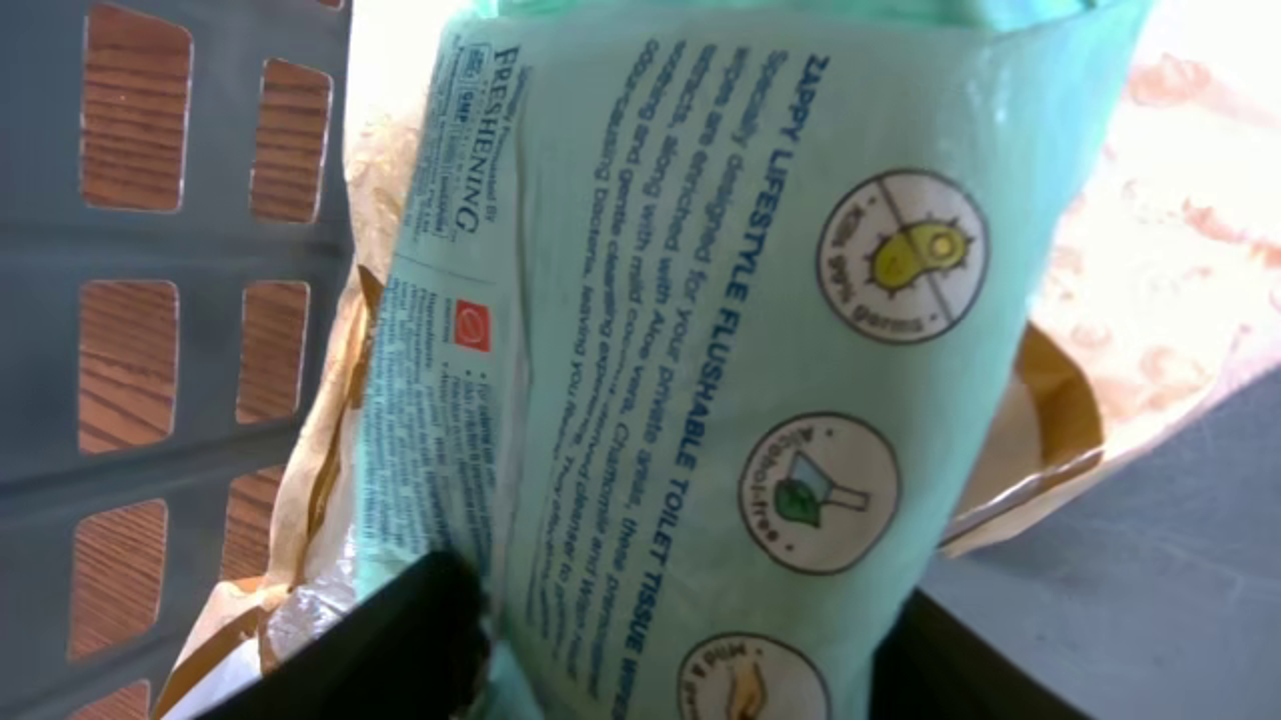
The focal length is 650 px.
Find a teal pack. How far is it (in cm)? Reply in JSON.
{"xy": [745, 189], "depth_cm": 6.1}
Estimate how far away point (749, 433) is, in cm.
6.2
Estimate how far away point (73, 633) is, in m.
0.101
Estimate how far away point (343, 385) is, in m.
0.119
